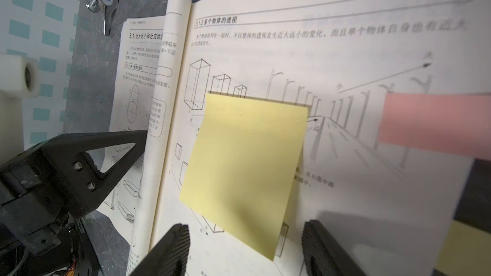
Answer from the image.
**Question:** Would a rightward swipe starting at the pink flag, as seen by the camera, head toward the yellow sticky note? Answer in JSON.
**Answer:** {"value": "no"}

**Question:** First claim: the yellow sticky note is nearer the camera than the pink flag. Second claim: the pink flag is nearer the camera than the yellow sticky note. Which is true, the second claim or the first claim? Answer in JSON.
**Answer:** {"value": "the second claim"}

**Question:** If I'm facing the camera, should I look to my left or right of the yellow sticky note to find the pink flag? Answer in JSON.
**Answer:** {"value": "left"}

**Question:** Cutting a taut straight cable from the camera to each object, which object, the pink flag or the yellow sticky note, gets the shorter cable? Answer in JSON.
**Answer:** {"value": "the pink flag"}

